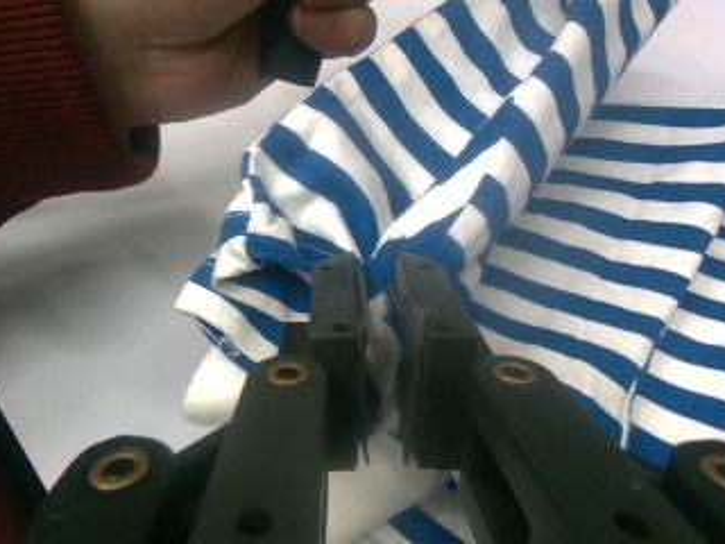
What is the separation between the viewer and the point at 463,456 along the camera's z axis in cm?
7.9

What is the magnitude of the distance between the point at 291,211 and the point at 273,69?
67 millimetres

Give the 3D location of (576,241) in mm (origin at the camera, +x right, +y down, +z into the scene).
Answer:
(76, -11, 183)

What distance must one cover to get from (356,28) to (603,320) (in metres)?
0.12

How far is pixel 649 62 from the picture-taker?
265 mm

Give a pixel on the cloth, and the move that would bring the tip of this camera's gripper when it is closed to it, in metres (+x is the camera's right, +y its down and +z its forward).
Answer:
(569,227), offset (0.076, -0.023, 0.074)

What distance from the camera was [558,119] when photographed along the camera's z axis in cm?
14.3

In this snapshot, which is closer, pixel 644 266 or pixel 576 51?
pixel 576 51

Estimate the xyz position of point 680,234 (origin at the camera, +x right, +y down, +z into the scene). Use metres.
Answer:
(0.107, -0.013, 0.175)

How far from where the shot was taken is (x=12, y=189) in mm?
147

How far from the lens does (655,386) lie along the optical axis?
6.00 inches

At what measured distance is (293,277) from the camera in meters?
0.13

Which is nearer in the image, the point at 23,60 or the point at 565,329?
the point at 23,60

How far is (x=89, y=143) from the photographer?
139 mm

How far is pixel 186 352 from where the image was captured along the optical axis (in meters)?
0.19

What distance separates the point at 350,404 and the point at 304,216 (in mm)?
62

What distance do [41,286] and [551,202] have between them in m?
0.23

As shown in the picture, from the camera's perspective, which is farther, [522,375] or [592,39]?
[592,39]
